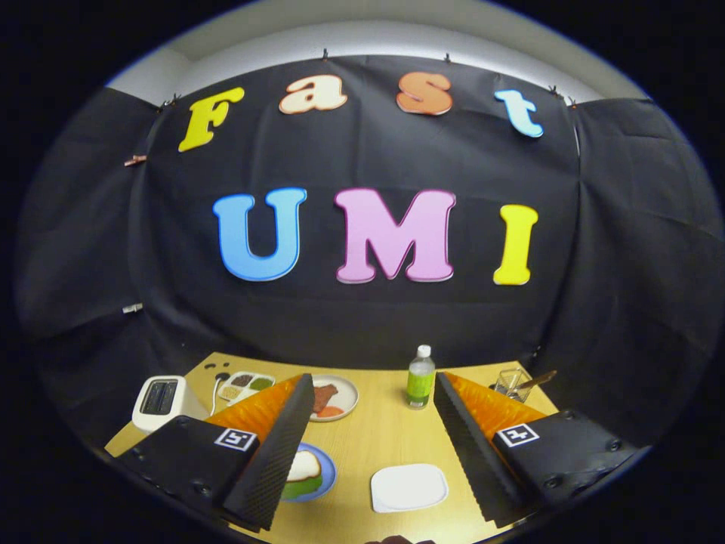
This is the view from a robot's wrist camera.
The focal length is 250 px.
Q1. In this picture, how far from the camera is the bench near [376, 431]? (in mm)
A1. 464mm.

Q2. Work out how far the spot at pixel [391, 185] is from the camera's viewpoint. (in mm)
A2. 698mm.

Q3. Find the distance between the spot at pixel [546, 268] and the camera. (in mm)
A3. 740mm.

